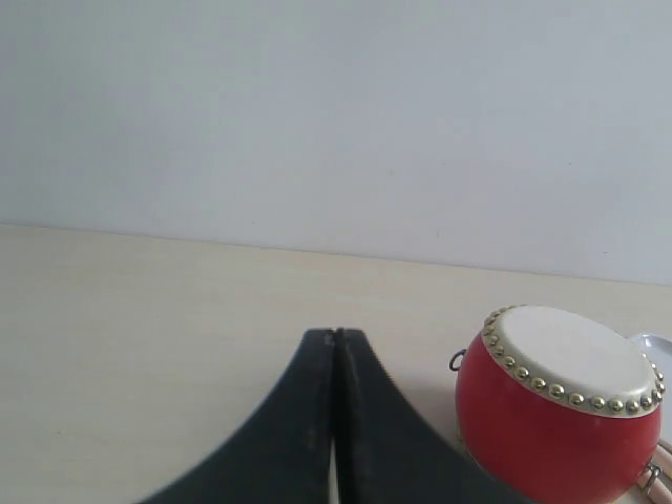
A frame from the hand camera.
So how far away from us is the drum near x=559, y=399 in this picture, in mm?
Answer: Somewhere near 306 mm.
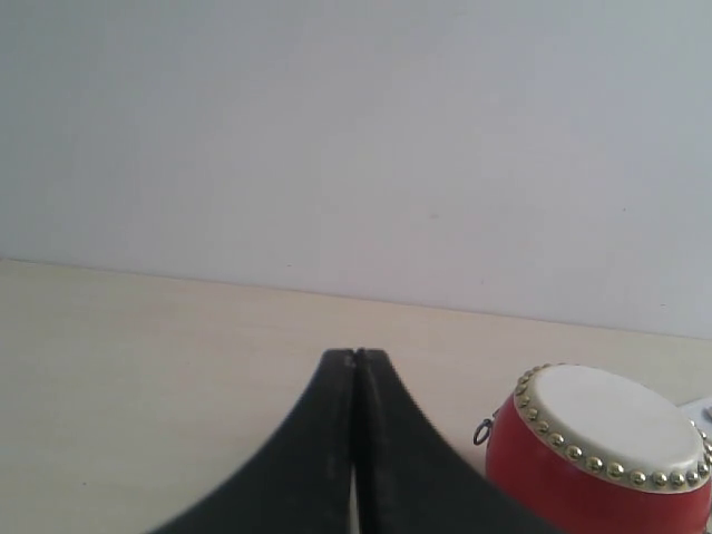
So how far away from us is the drum near x=602, y=456 in this picture, in mm?
Answer: Somewhere near 313 mm.
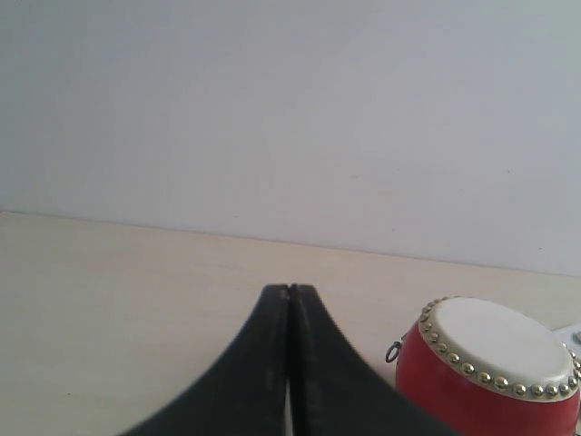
So how far away from us is point x=365, y=210 in this picture, in mm?
Answer: Somewhere near 689 mm.
